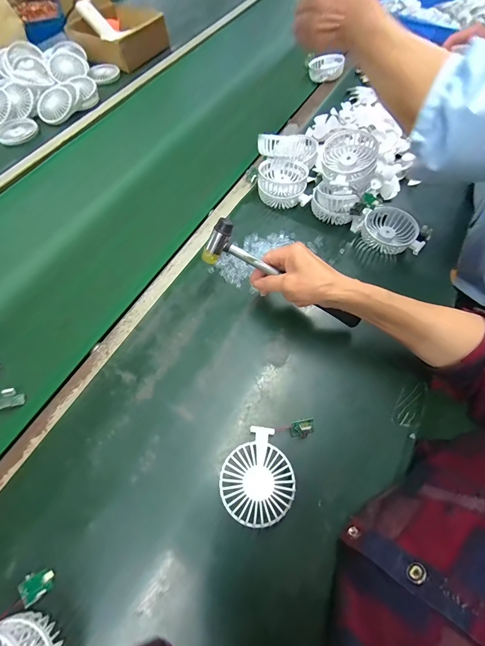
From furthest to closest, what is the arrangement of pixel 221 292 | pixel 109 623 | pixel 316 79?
pixel 316 79, pixel 221 292, pixel 109 623

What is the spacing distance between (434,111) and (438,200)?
27.3 cm

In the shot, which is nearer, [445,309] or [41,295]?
[445,309]

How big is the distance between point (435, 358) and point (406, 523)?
0.187 m

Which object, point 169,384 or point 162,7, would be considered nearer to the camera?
point 169,384

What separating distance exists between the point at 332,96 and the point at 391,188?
0.272 meters

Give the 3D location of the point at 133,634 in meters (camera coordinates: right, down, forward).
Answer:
(-0.109, 0.310, 0.290)

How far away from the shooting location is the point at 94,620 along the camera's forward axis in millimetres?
299

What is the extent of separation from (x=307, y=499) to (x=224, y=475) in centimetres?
10.7

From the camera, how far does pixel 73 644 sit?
0.943 feet

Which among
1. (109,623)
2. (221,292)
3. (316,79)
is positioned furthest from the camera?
(316,79)

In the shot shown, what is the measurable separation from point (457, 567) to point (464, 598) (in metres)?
0.020

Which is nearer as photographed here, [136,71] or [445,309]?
[445,309]

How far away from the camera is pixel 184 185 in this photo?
73.6 cm

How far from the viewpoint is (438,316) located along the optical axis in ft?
1.122

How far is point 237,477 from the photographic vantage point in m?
0.327

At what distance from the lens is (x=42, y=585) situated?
0.295m

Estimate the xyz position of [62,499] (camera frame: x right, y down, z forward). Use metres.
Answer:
(-0.208, 0.205, 0.337)

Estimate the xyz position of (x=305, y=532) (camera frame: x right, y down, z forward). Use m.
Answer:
(0.073, 0.241, 0.335)

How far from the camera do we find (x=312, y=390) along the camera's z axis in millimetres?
401

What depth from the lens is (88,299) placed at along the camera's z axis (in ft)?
2.480

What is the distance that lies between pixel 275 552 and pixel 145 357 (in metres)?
0.287

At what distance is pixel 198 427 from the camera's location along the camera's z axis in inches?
14.86
